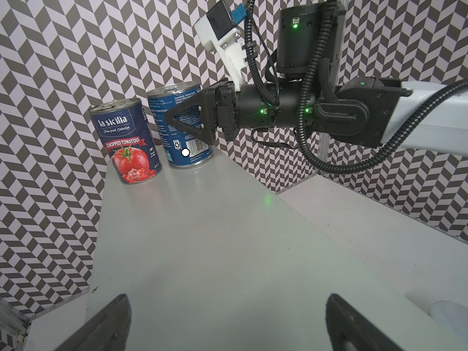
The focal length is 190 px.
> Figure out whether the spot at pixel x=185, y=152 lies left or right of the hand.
Left.
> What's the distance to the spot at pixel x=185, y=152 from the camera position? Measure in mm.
317 mm.
